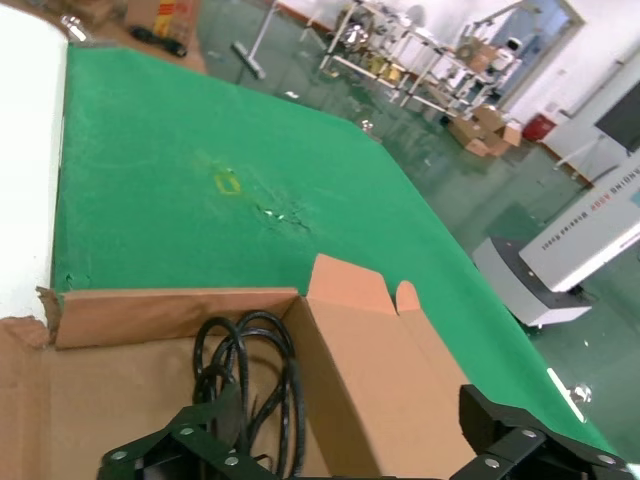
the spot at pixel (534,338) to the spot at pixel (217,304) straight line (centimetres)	244.1
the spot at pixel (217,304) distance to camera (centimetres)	29.7
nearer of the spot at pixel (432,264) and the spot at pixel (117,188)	spot at pixel (117,188)
